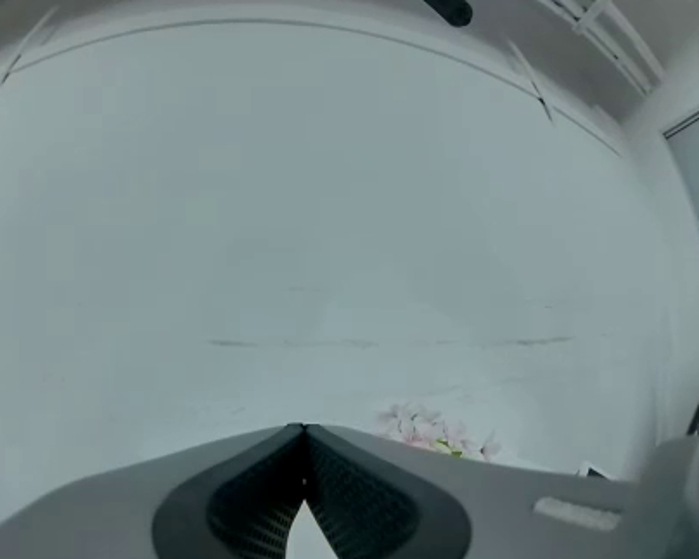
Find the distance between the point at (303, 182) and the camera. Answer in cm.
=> 56.5 centimeters
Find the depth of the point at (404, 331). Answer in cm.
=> 54.7 centimeters
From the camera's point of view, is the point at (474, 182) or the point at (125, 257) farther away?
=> The point at (474, 182)
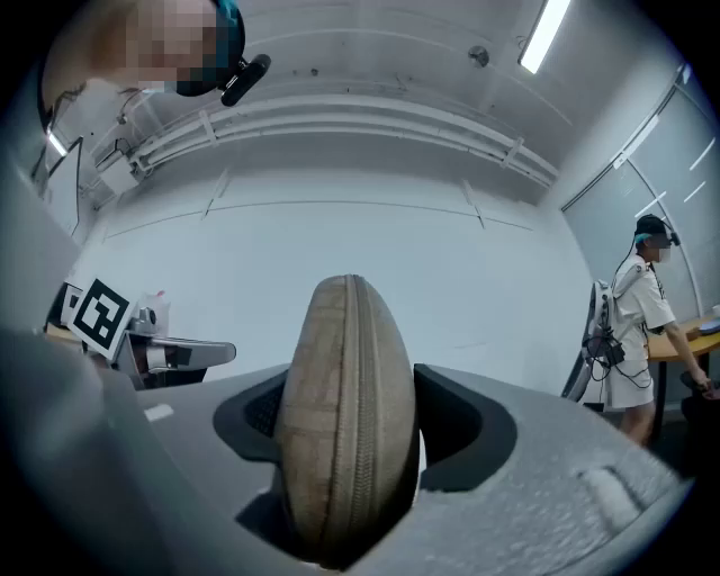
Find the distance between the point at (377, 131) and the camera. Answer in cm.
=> 108.9 centimeters
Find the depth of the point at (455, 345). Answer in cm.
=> 90.3 centimeters
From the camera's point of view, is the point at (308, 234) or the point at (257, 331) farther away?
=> The point at (308, 234)
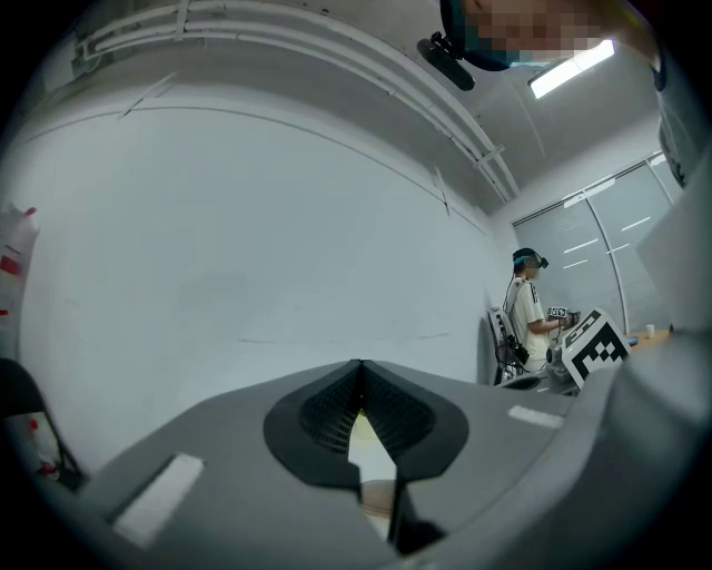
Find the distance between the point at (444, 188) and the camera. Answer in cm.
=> 132.2 centimeters
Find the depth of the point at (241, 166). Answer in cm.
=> 51.6 centimeters
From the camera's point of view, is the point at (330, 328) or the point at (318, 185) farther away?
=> The point at (318, 185)
